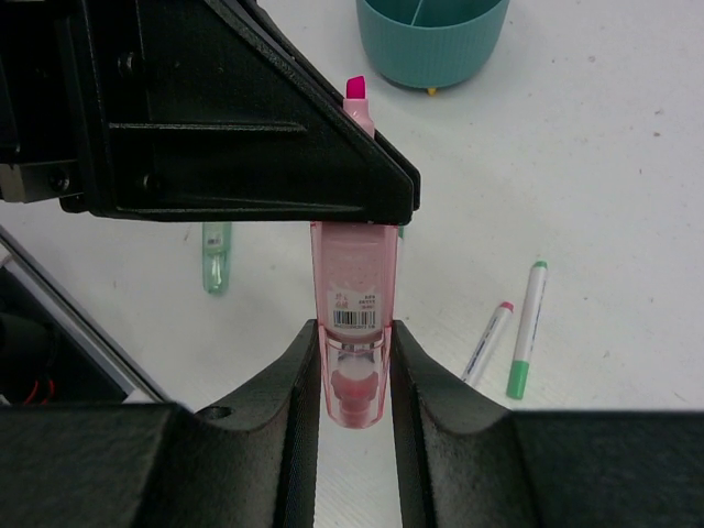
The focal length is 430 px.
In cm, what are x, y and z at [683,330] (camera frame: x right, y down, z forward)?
(27.6, 5.1, 36.6)

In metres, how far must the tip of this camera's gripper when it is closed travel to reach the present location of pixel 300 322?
0.25

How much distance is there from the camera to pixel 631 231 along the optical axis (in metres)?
0.40

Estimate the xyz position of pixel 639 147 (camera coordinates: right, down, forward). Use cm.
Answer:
(27.7, -12.2, 42.4)

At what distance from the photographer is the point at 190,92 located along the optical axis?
0.363 feet

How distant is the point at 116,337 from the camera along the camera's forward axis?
40.2 cm

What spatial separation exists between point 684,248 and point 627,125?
13.6cm

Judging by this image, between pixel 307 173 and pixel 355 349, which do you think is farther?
pixel 355 349

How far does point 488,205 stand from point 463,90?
13.8 cm

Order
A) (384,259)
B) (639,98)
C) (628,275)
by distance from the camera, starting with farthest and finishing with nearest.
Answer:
(639,98), (628,275), (384,259)

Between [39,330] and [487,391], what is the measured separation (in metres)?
0.39

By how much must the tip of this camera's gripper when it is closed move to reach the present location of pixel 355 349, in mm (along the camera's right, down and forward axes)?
(0, 8, -5)

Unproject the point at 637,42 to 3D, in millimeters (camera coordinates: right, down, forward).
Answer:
(302, -249, 466)

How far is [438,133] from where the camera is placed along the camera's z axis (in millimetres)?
447

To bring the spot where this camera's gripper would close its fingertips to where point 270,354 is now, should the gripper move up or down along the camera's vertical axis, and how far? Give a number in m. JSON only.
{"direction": "down", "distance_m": 0.057}

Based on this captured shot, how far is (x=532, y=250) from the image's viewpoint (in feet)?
1.31

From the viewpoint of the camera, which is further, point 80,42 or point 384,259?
point 384,259

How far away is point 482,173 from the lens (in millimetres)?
428

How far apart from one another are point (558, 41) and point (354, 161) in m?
0.48

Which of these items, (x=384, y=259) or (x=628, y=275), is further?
(x=628, y=275)

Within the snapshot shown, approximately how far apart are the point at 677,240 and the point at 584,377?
0.521 ft

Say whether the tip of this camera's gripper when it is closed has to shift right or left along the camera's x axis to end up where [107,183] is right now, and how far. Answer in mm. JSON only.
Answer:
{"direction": "left", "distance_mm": 65}

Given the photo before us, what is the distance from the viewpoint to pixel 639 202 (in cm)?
40.6

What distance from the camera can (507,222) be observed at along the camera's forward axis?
409mm

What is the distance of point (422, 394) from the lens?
0.281ft

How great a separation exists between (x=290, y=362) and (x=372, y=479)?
0.28 meters

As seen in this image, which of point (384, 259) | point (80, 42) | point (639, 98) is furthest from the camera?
point (639, 98)
